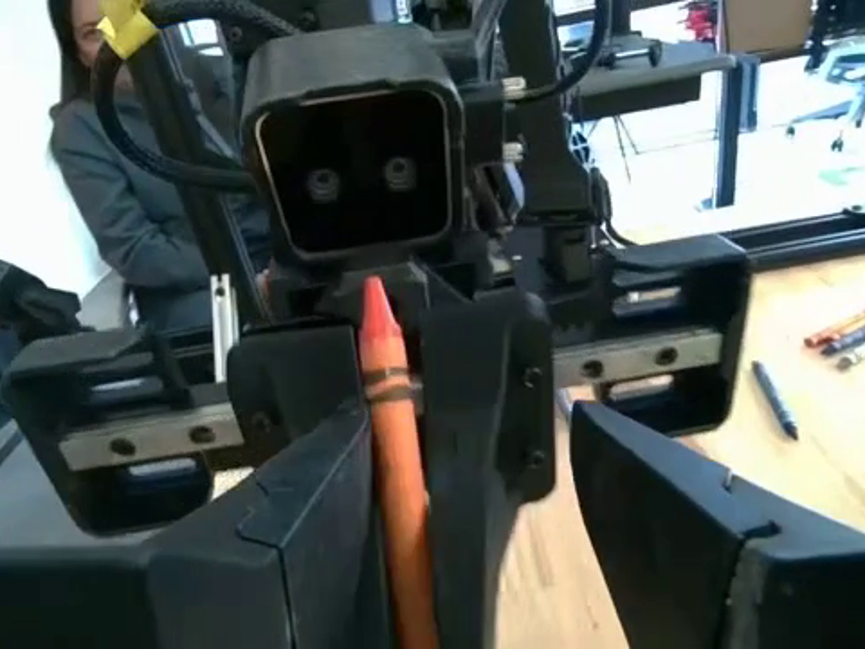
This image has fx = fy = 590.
Horizontally in the camera view, the space between the blue crayon at pixel 781,411 and the orange-red crayon at pixel 400,487 lies on which side of the orange-red crayon at pixel 400,487, left or right? Answer in JSON. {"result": "right"}
If this image were rotated 180 degrees, on which side of the blue crayon at pixel 781,411 would the orange-red crayon at pixel 400,487 be, left or right? Answer in JSON. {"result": "right"}
Which statement about distance from the camera is false: the blue crayon at pixel 781,411 is nearer or the orange-red crayon at pixel 400,487 is nearer? Answer in JSON. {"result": "the blue crayon is nearer"}
